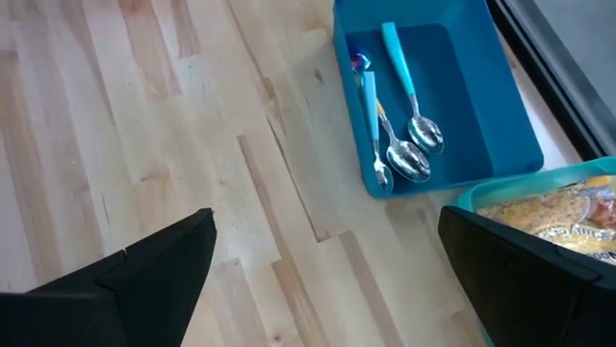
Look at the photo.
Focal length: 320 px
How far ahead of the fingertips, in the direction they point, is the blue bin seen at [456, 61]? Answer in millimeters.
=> 361
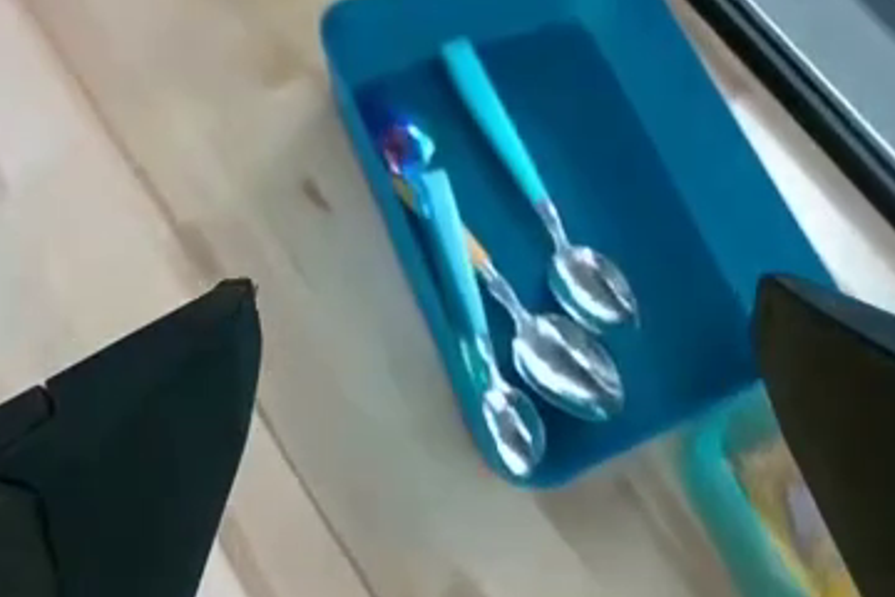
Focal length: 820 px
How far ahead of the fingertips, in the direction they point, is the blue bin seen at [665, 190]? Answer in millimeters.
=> 344
